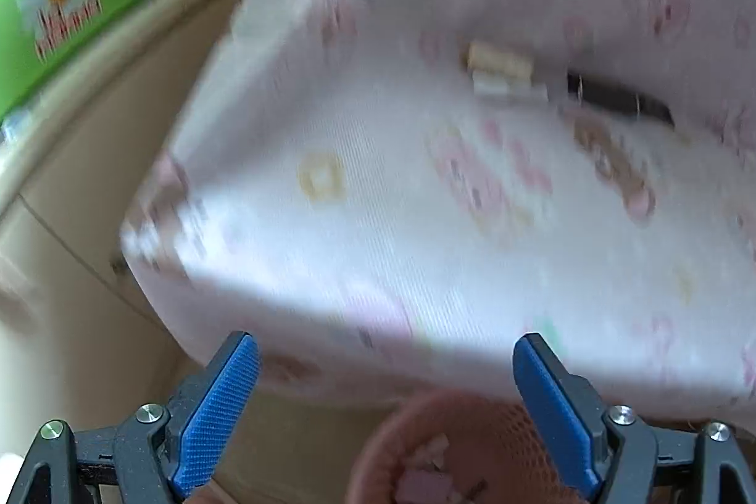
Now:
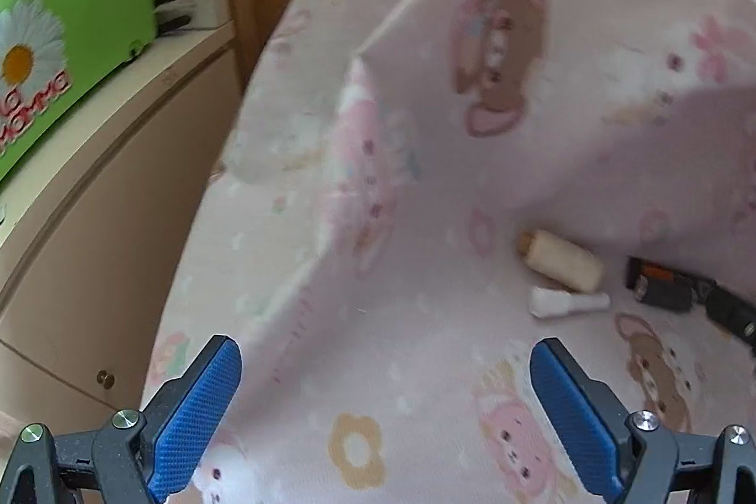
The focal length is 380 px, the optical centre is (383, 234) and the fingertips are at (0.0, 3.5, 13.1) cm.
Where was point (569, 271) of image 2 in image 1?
[502, 63]
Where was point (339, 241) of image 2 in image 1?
[308, 21]
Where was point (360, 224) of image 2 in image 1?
[324, 15]
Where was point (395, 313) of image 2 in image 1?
[358, 91]
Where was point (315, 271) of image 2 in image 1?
[289, 36]
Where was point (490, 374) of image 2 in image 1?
[438, 129]
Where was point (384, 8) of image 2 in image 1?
out of view
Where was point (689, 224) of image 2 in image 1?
[610, 31]
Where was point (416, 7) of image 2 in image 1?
out of view
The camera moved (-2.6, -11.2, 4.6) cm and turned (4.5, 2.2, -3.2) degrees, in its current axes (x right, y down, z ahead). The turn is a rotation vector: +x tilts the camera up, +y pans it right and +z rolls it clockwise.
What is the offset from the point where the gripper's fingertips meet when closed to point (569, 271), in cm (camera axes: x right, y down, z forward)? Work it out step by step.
Match in image 1: (502, 63)
Lens distortion: too large to triangulate
Depth by eye ≈ 19.5 cm
Right of the camera ≈ 10.5 cm
Down from the camera ≈ 2.1 cm
Offset = (right, down, depth) - fingertips = (10.5, 2.1, 19.5) - (0.0, 3.5, 13.1) = (10.5, -1.4, 6.4) cm
Would the fingertips close on that exact spot? no
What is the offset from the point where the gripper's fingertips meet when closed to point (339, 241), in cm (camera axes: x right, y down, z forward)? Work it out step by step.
Match in image 1: (308, 21)
Lens distortion: too large to triangulate
Depth by eye ≈ 15.0 cm
Right of the camera = (x - centre x) * depth / focal length = (339 - 383) * 15.0 / 380 = -1.7 cm
Down from the camera = (y - centre y) * depth / focal length = (241 - 234) * 15.0 / 380 = 0.3 cm
Offset = (right, down, depth) - fingertips = (-1.7, 0.3, 15.0) - (0.0, 3.5, 13.1) = (-1.7, -3.2, 1.9) cm
Would the fingertips close on that exact spot? no
